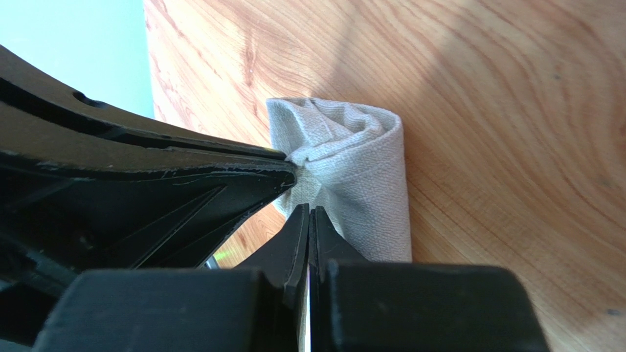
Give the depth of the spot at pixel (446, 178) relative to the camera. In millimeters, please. approx. 113 millimeters
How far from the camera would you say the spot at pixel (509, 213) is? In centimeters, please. approx. 9.8 centimeters
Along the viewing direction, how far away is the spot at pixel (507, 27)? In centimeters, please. approx. 8.7 centimeters
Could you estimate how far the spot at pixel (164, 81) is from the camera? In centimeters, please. approx. 43.2 centimeters
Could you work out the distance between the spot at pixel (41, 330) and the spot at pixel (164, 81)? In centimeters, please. approx. 40.5 centimeters
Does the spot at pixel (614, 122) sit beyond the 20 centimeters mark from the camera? no
